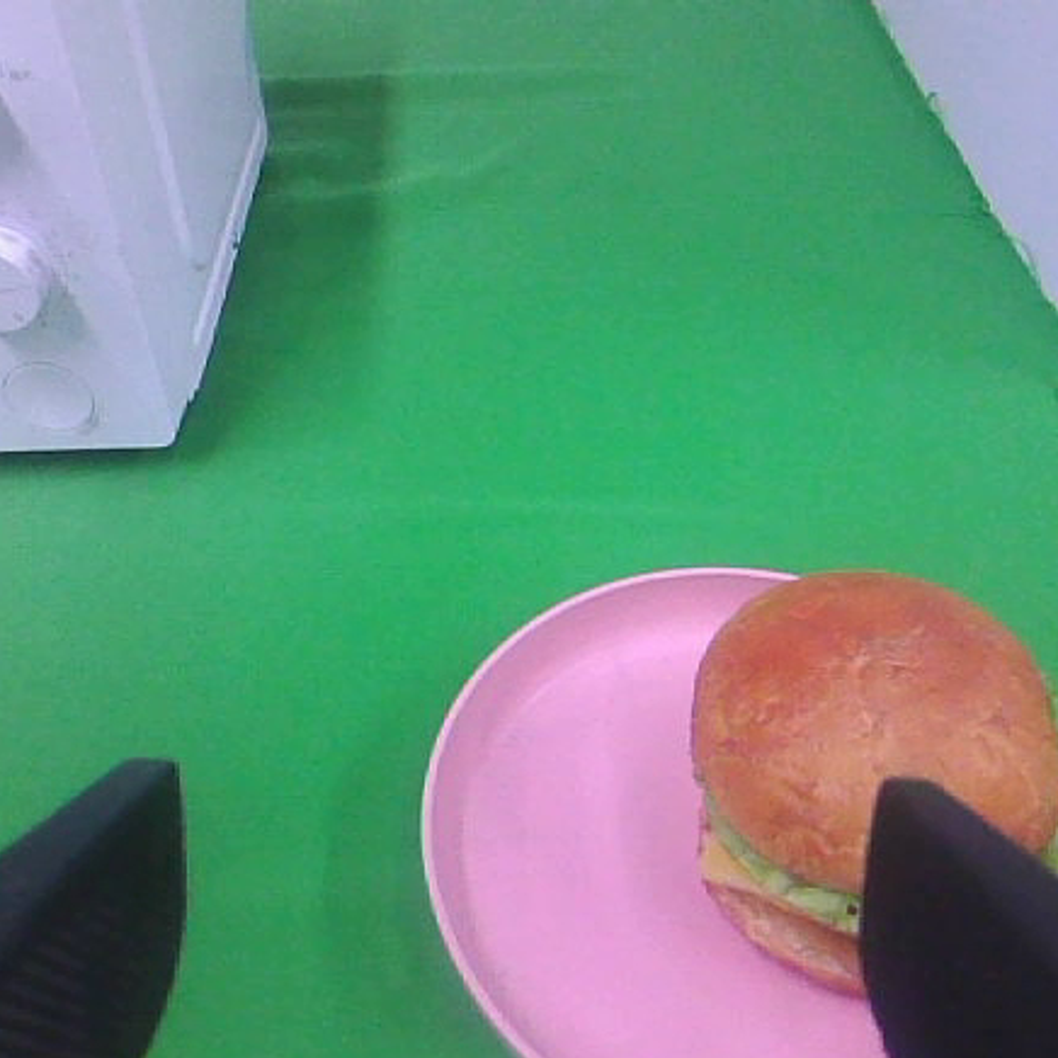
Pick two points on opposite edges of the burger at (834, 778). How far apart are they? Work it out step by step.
Real span ≈ 11.1 cm
Endpoints: (698, 854), (1036, 668)
Span in the image = √((1036 - 698)² + (854 - 668)²) = 386 px
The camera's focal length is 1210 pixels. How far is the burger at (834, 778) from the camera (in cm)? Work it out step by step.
Depth = focal length · real span / span in the image = 1210 · 11.1 / 386 = 34.8 cm
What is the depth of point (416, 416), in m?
0.571
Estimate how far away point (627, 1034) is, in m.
0.350
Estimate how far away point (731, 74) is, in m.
0.824
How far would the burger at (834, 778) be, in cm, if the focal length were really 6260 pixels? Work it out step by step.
Depth = focal length · real span / span in the image = 6260 · 11.1 / 386 = 180.0 cm
